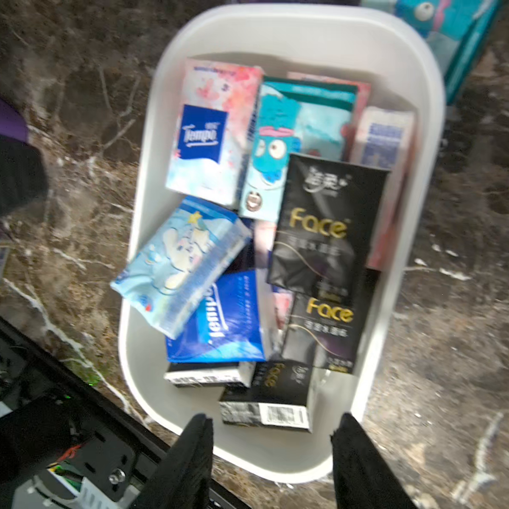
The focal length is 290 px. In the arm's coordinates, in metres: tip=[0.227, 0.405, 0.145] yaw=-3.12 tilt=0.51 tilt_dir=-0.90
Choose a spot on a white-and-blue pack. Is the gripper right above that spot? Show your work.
White-and-blue pack: pixel (163, 283)
Spot straight below the gripper: (312, 345)
Offset right in the picture ≈ -0.075 m
Offset up in the picture ≈ 0.035 m
Picture right, in the arm's axes = (cos(yaw), sin(yaw)) = (cos(-3.12), sin(-3.12)) = (-1.000, -0.022)
Picture up, in the arm's axes = (-sin(yaw), cos(yaw)) = (0.022, -1.000)
Move = offset right × picture right + offset up × picture up = -0.075 × (-1.000, -0.022) + 0.035 × (0.022, -1.000) = (0.076, -0.033) m
New position = tip + move = (0.227, 0.405) + (0.076, -0.033) = (0.303, 0.372) m
Length of the move = √(0.076² + (-0.033)²) = 0.083 m
Lined up (within 0.02 m)? 0.083 ≥ 0.02, so no
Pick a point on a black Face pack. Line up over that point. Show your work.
Black Face pack: pixel (333, 191)
Spot straight below the gripper: (312, 345)
Offset right in the picture ≈ 0.014 m
Offset up in the picture ≈ 0.078 m
Picture right, in the arm's axes = (cos(yaw), sin(yaw)) = (cos(-3.12), sin(-3.12)) = (-1.000, -0.022)
Picture up, in the arm's axes = (-sin(yaw), cos(yaw)) = (0.022, -1.000)
Move = offset right × picture right + offset up × picture up = 0.014 × (-1.000, -0.022) + 0.078 × (0.022, -1.000) = (-0.012, -0.078) m
New position = tip + move = (0.227, 0.405) + (-0.012, -0.078) = (0.215, 0.327) m
Length of the move = √((-0.012)² + (-0.078)²) = 0.079 m
Lined up already (within 0.02 m)? 0.079 ≥ 0.02, so no
